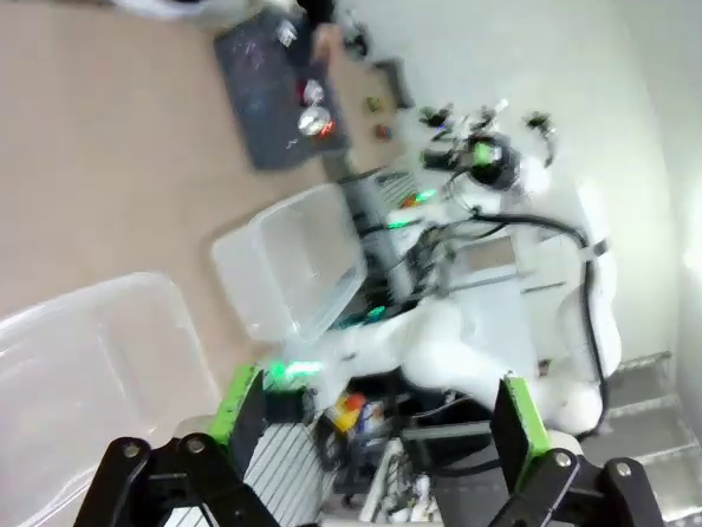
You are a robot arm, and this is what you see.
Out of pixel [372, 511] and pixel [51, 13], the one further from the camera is pixel [372, 511].
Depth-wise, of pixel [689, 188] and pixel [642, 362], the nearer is pixel [689, 188].
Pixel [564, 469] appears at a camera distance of 0.086 m.
